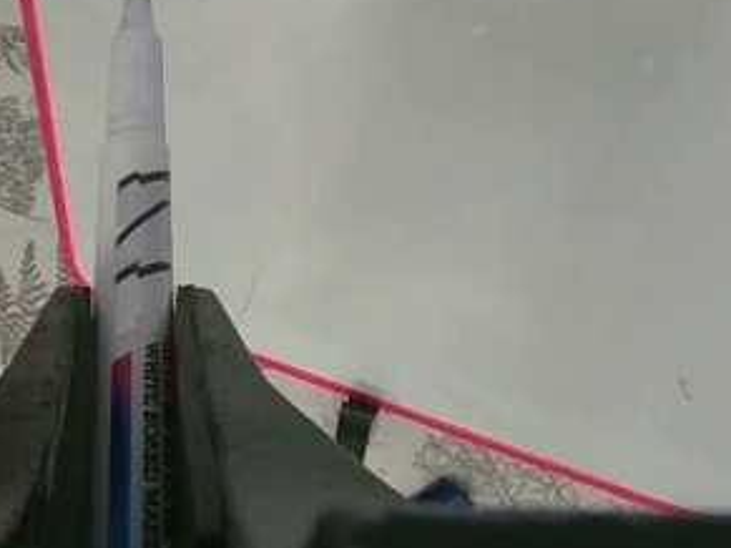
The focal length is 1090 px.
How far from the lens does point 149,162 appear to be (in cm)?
14.5

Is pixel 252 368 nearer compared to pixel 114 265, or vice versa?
pixel 252 368

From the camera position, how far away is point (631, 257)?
346 millimetres

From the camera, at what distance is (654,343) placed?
370 mm

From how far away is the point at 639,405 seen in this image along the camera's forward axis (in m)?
0.395

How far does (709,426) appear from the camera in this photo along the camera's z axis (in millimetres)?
390

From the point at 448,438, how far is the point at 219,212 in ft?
0.456

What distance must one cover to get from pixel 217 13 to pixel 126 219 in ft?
0.658

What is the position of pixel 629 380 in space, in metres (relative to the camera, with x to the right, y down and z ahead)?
(0.084, 0.034, 0.388)

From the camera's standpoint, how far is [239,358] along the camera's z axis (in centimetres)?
11.4

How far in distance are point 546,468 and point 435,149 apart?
6.19 inches

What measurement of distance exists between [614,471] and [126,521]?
1.114 ft

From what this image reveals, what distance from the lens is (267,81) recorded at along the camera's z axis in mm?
339

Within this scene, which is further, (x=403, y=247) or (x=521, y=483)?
(x=521, y=483)

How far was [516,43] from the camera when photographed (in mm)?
301

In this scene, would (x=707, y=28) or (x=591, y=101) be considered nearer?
(x=707, y=28)

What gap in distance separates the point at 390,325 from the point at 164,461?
11.78 inches

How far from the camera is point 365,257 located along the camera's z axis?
38.8cm

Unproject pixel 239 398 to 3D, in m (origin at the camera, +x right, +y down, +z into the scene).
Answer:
(-0.012, 0.011, 0.101)

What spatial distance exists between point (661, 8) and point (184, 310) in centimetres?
19.2

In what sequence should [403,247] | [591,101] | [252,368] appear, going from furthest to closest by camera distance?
1. [403,247]
2. [591,101]
3. [252,368]

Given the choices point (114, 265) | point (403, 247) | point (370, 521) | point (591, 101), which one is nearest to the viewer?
point (370, 521)

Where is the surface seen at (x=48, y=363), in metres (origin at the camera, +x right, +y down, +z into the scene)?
(-0.032, 0.009, 0.106)
